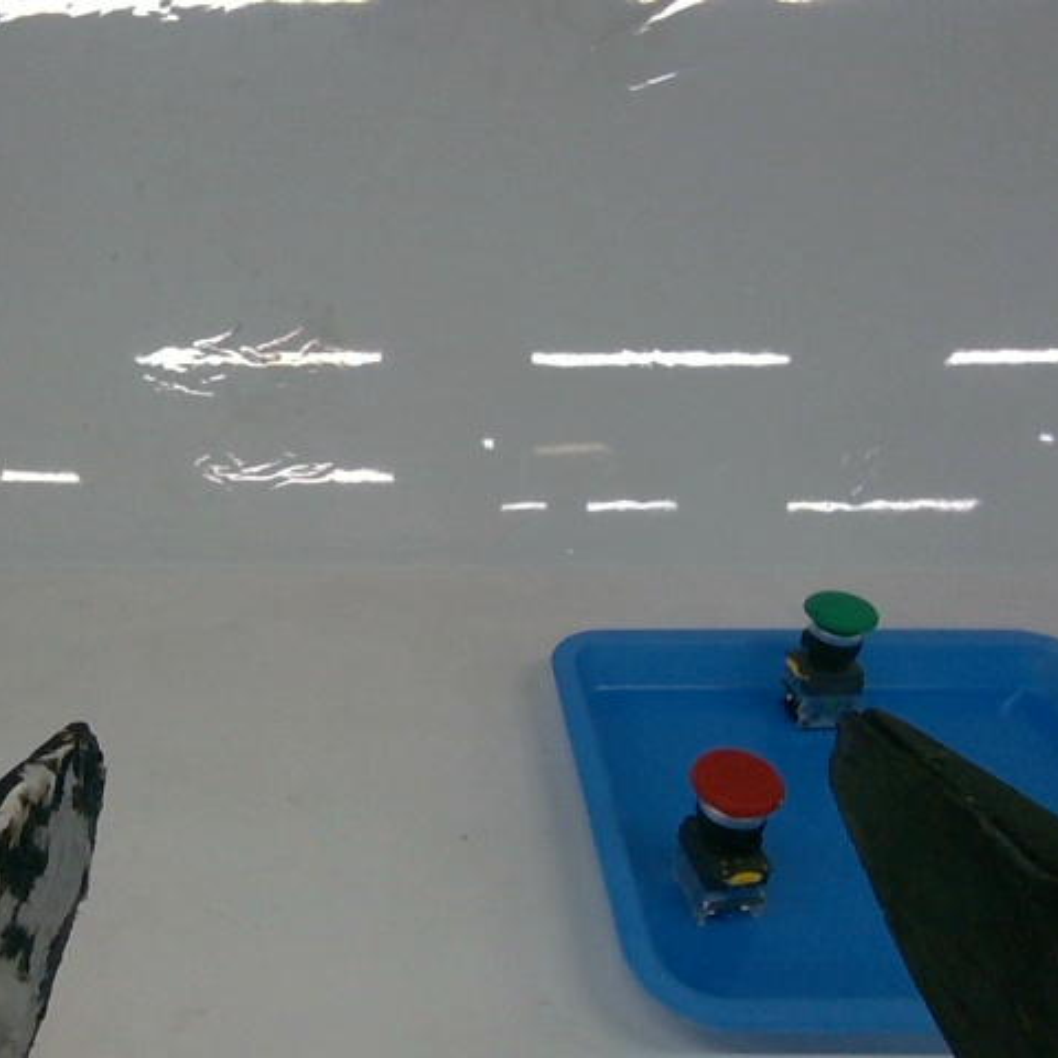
(1) If the image is revealed gradually from the bottom up, which of the red cap located at (739,783) or the green button located at (836,611) appears first?
Solution: the red cap
(2) To centre the red cap located at (739,783) in the next shot, should the wrist yaw left or right?
Solution: right
(3) Zoomed in at the top of this image and scrolling down, which of the red cap located at (739,783) or the green button located at (836,611) comes into view first?
Solution: the green button
